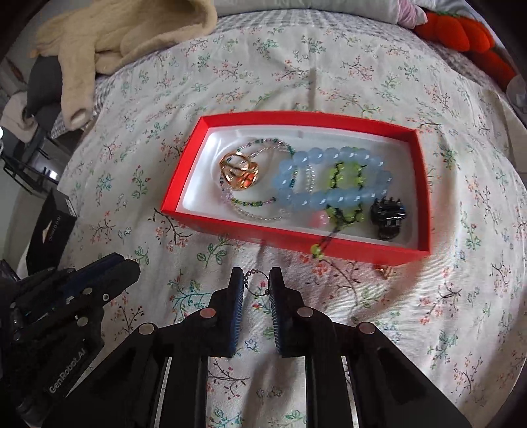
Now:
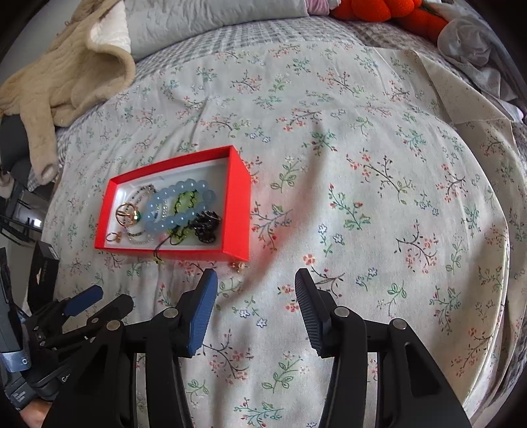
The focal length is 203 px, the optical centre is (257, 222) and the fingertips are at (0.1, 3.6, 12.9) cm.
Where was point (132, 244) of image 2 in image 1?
[240, 217]
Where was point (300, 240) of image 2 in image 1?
[443, 251]
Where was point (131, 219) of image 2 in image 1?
[244, 178]
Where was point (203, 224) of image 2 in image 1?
[397, 213]
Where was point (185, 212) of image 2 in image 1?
[351, 191]
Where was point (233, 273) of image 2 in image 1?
[379, 278]
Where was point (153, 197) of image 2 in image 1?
[287, 157]
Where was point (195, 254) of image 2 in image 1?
[382, 252]
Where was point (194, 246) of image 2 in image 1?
[375, 240]
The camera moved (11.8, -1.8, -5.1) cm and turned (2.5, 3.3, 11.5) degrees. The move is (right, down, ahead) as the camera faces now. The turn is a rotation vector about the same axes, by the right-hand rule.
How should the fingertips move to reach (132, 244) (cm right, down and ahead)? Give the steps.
In image 1: (240, 217)
Lens distortion: too large to triangulate
Depth by eye ≈ 19.2 cm
Right of the camera ≈ -13.8 cm
Down from the camera ≈ 2.3 cm
From the fingertips = (right, down, depth) - fingertips = (-13.8, 2.3, 19.2) - (0.1, 3.6, 12.9) = (-13.9, -1.3, 6.3) cm
Between the fingers? no
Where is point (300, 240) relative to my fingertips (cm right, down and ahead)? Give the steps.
In image 1: (443, 251)
Lens distortion: too large to triangulate
Depth by eye ≈ 17.7 cm
Right of the camera = (x - centre x) × depth / focal length = (300 - 257) × 17.7 / 203 = 3.7 cm
Down from the camera = (y - centre y) × depth / focal length = (240 - 222) × 17.7 / 203 = 1.6 cm
From the fingertips = (right, down, depth) - fingertips = (3.7, 1.6, 17.7) - (0.1, 3.6, 12.9) = (3.6, -2.0, 4.8) cm
Between the fingers? no
